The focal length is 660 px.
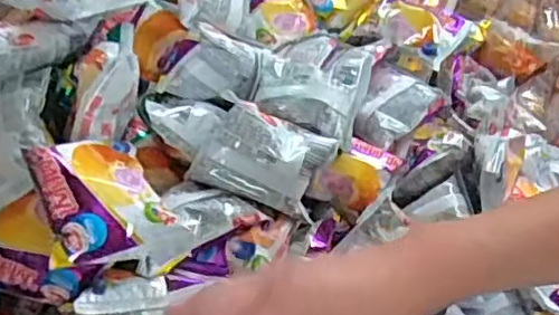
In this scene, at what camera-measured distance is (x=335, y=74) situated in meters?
0.52

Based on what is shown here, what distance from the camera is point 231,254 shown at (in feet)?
1.57

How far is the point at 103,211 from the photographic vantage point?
42.6 cm

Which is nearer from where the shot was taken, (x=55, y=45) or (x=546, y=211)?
(x=546, y=211)

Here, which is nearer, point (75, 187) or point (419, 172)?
point (75, 187)

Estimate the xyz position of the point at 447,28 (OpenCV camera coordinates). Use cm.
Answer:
(17.0, -13.0, 65.6)

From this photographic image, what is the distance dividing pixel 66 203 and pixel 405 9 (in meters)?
0.37

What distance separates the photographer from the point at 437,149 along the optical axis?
0.56 meters

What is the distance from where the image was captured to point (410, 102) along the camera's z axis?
0.57 m

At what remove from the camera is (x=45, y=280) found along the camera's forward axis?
0.44m

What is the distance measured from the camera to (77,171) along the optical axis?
44.4 cm

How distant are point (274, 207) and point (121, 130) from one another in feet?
0.40

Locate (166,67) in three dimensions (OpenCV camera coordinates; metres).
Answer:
(-0.082, -0.067, 0.539)

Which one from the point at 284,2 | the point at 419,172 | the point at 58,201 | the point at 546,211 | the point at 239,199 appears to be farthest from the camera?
the point at 284,2

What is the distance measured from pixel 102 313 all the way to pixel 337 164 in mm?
204

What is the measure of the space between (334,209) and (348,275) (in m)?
0.19

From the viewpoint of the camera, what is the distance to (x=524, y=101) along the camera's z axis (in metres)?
0.85

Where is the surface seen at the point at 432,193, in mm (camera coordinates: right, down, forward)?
(128, 30, 540)

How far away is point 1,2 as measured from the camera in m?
0.54

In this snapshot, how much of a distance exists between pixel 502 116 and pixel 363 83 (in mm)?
133

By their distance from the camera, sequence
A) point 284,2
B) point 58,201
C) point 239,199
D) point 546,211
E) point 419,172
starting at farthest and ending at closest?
point 284,2 → point 419,172 → point 239,199 → point 58,201 → point 546,211

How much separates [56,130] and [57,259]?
12.7cm
